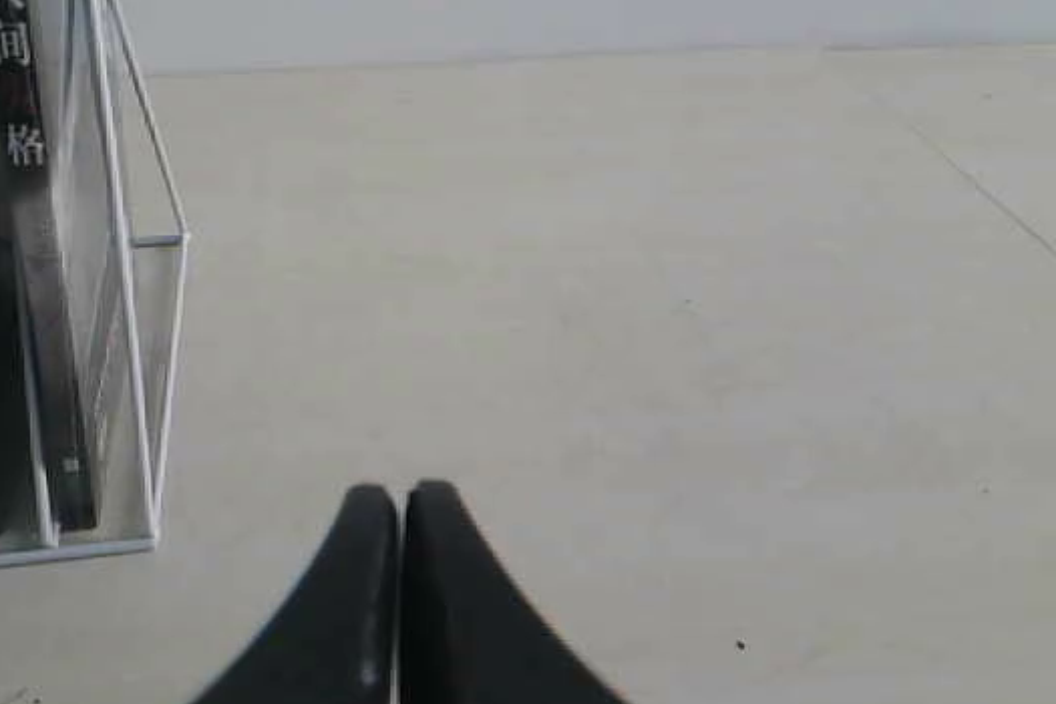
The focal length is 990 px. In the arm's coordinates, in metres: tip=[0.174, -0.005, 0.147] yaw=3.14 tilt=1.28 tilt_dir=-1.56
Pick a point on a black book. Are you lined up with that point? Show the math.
Black book: at (21, 212)
Going straight down, the gripper lands: below the image
Offset right in the image ≈ -0.106 m
Offset up in the image ≈ 0.154 m
Image right, in the arm's axes = (cos(yaw), sin(yaw)) = (cos(3.14), sin(3.14)) = (-1.000, 0.002)
Image up, in the arm's axes = (-sin(yaw), cos(yaw)) = (-0.002, -1.000)
Move = offset right × image right + offset up × image up = -0.106 × (-1.000, 0.002) + 0.154 × (-0.002, -1.000) = (0.106, -0.154) m
Target = tip + move = (0.174, -0.005) + (0.106, -0.154) = (0.280, -0.159) m
Distance to move = √(0.106² + (-0.154)²) = 0.187 m
Lined up (within 0.02 m)? 0.187 ≥ 0.02, so no
